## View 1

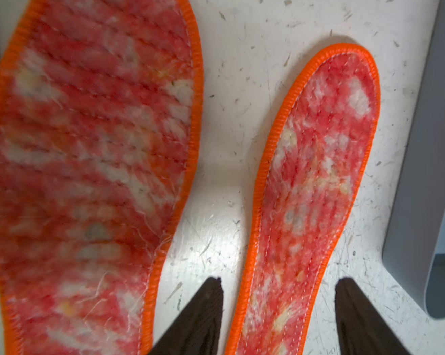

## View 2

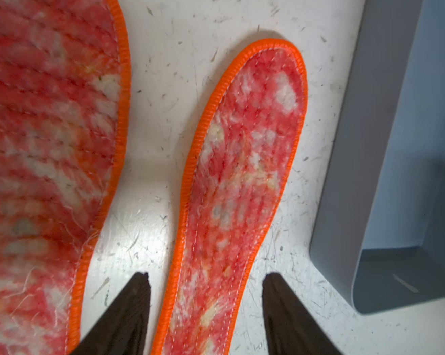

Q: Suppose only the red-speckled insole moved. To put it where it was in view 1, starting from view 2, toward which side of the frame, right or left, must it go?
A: right
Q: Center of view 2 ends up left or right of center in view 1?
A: right
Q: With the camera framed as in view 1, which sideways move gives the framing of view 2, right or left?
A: right
